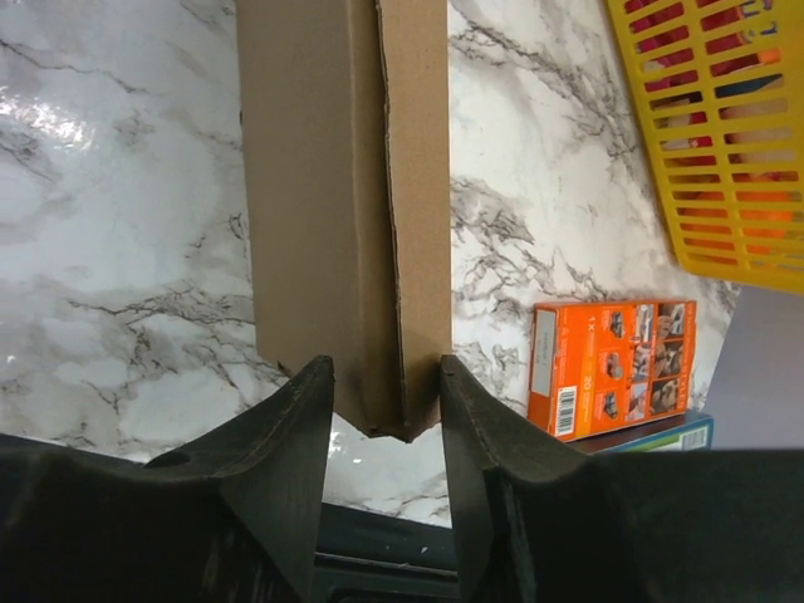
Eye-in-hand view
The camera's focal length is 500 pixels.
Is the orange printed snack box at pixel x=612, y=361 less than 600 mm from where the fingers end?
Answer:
yes
